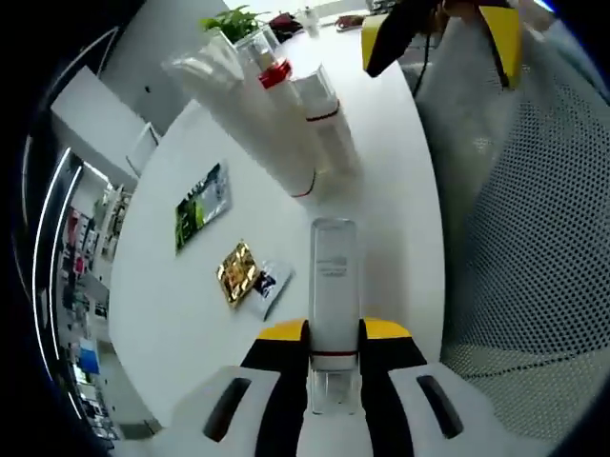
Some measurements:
the worktop at x=400, y=205 depth estimate: 18 centimeters
the sachets at x=246, y=278 z distance from camera: 21 centimeters
the silver bottle at x=334, y=290 z-depth: 11 centimeters
